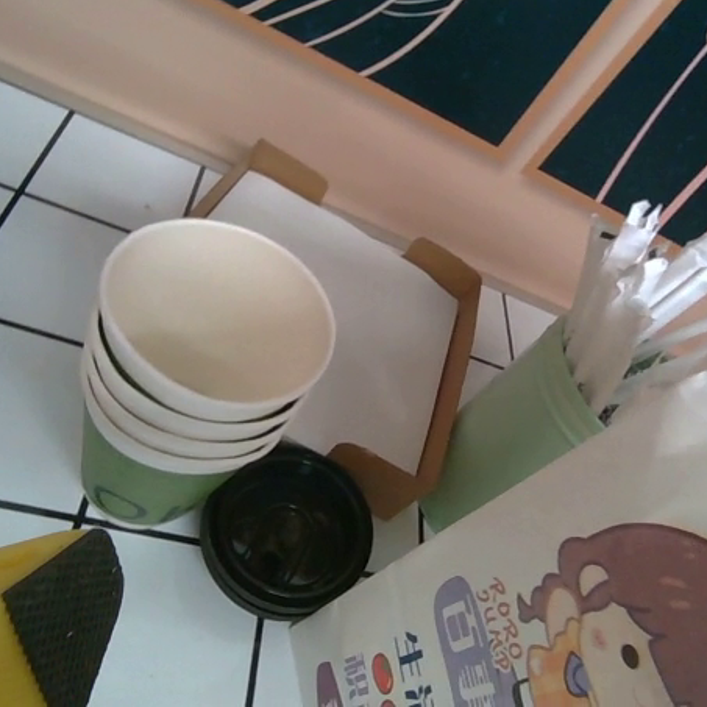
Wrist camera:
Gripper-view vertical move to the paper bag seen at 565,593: down
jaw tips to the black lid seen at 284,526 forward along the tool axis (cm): 18.7
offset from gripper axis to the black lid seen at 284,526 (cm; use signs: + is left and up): [7.1, -17.1]
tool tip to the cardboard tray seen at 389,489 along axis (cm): 22.0
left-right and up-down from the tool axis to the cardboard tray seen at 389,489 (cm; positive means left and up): [1.4, -17.3]
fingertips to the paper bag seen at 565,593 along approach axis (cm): 6.0
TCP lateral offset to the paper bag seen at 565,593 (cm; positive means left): -4.4
